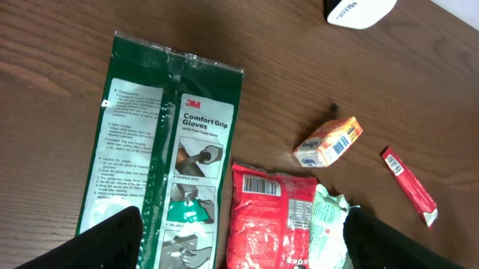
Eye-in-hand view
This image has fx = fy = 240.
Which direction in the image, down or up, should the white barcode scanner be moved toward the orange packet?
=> down
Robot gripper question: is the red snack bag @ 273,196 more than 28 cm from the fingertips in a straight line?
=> nope
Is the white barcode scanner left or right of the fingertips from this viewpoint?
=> right
